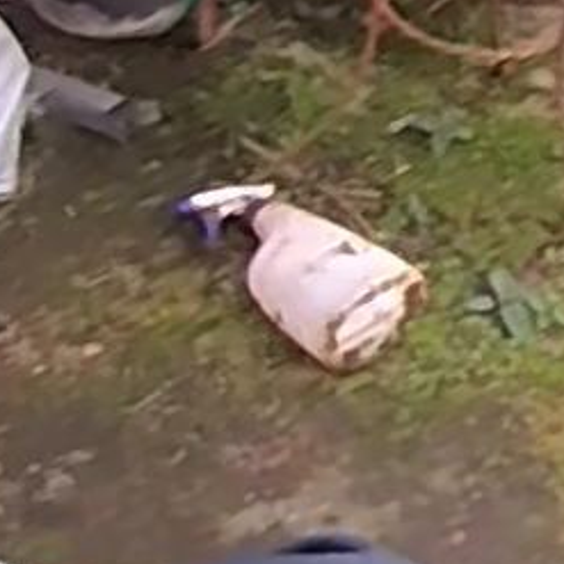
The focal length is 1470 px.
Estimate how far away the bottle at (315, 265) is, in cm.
134.4
